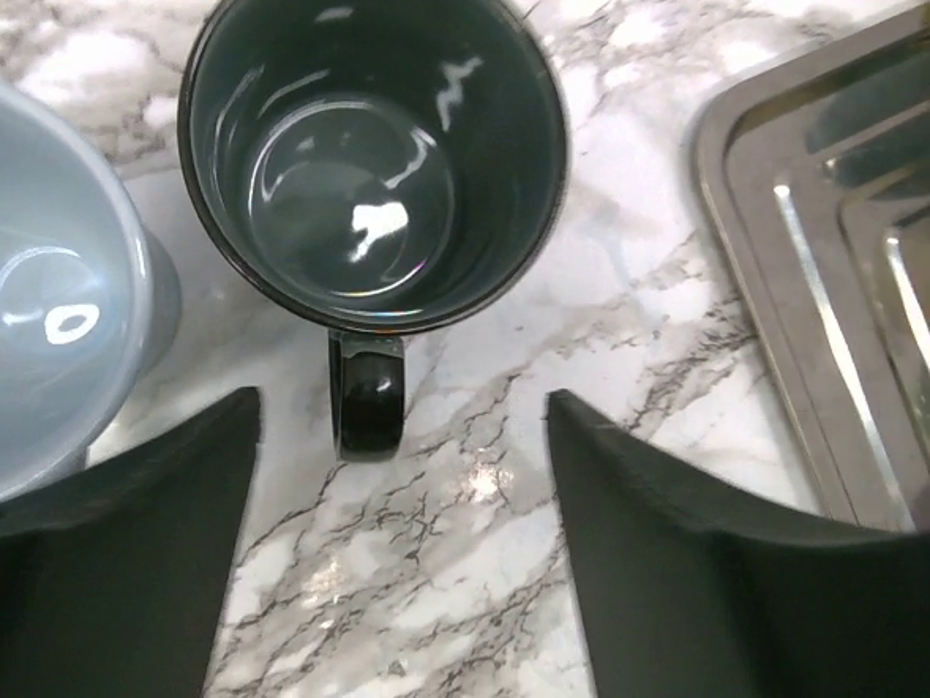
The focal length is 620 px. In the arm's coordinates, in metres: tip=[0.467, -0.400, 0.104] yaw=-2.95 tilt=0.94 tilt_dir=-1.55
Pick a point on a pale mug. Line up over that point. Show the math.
Pale mug: pixel (15, 305)
Going straight down, the gripper lands at: (401, 404)
Gap right in the image ≈ -0.112 m
Gap up in the image ≈ 0.028 m
Image right, in the arm's axes = (cos(yaw), sin(yaw)) = (cos(-2.95), sin(-2.95)) = (-0.982, -0.190)
Image up, in the arm's axes = (-sin(yaw), cos(yaw)) = (0.190, -0.982)
Move = gap right × image right + gap up × image up = -0.112 × (-0.982, -0.190) + 0.028 × (0.190, -0.982) = (0.115, -0.006) m
New position = tip + move = (0.467, -0.400) + (0.115, -0.006) = (0.582, -0.406) m
Length of the move = √(0.115² + (-0.006)²) = 0.115 m
Already lined up (within 0.02 m)? 0.115 ≥ 0.02, so no
